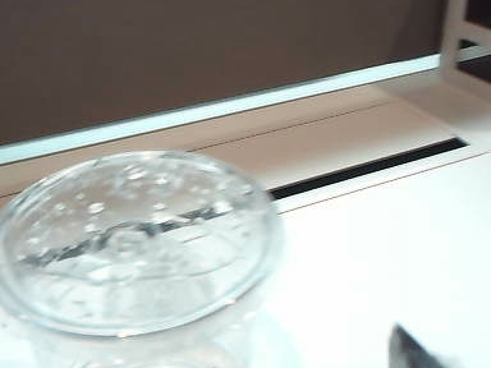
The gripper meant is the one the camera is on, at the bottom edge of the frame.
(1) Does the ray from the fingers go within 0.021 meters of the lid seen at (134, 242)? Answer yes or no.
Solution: no
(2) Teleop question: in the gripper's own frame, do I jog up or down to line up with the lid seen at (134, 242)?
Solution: down
